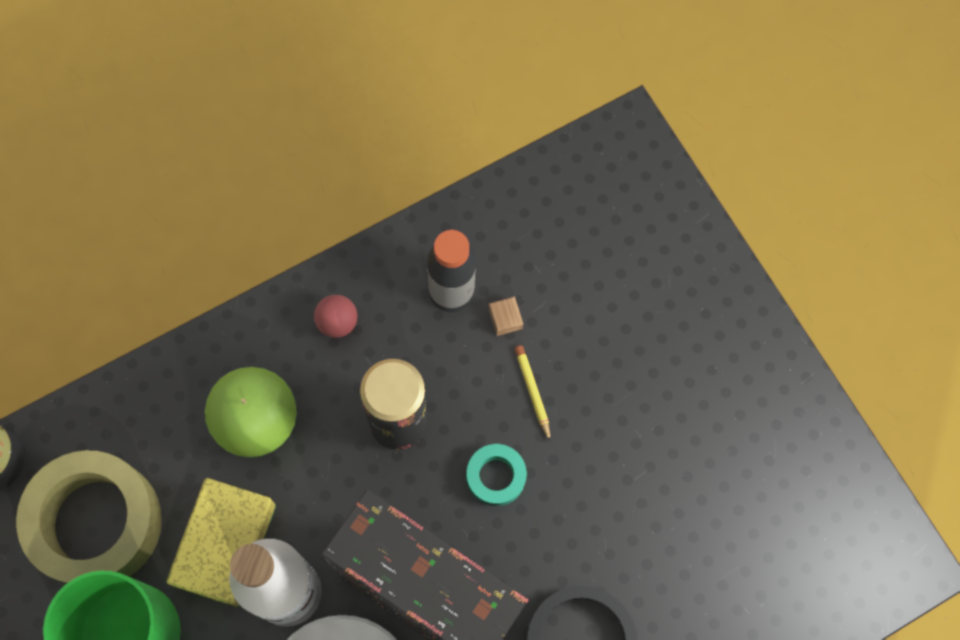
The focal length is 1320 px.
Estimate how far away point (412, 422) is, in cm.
112.3
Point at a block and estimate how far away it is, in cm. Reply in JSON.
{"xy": [505, 316], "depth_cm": 123.6}
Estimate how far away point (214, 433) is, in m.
1.16
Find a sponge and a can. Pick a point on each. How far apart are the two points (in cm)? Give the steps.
Sponge: pixel (218, 538), depth ≈ 115.3 cm
Can: pixel (394, 403), depth ≈ 109.2 cm
Difference across the image ≈ 19.9 cm
Depth difference = 115.3 − 109.2 = 6.1 cm
Distance = √(difference across the image² + depth difference²) = √(19.9² + 6.1²) = 20.8 cm
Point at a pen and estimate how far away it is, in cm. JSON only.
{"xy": [532, 389], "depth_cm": 122.7}
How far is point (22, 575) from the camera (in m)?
1.18
